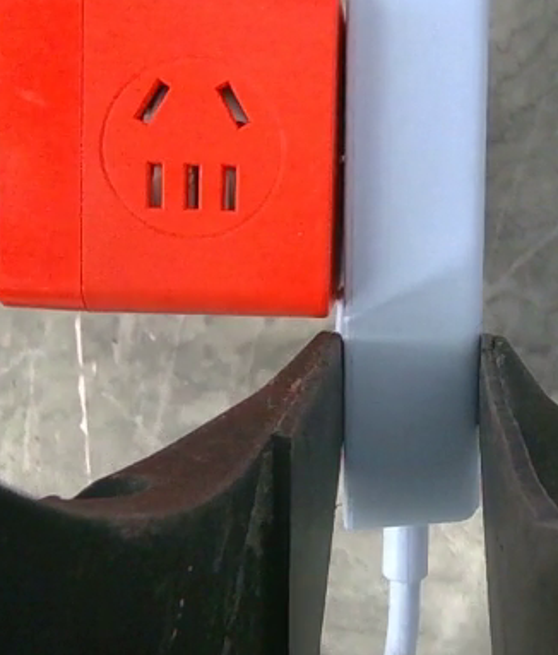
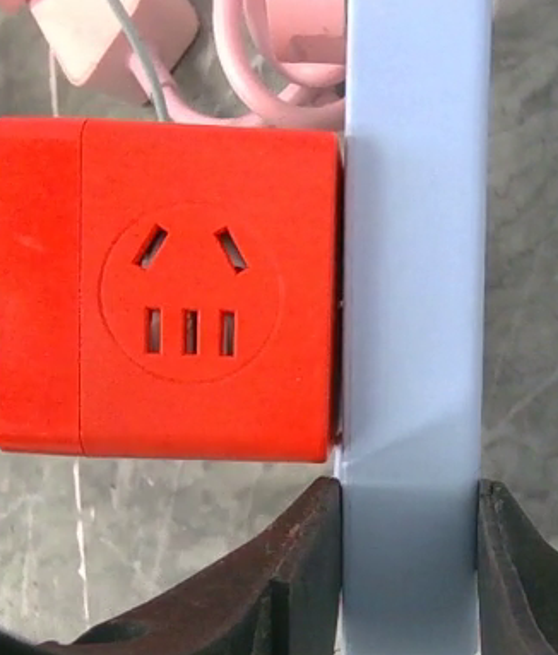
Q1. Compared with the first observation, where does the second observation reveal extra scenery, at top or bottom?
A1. Top

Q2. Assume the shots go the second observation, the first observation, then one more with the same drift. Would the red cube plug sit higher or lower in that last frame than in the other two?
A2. Higher

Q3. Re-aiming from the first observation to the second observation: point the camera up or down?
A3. Up

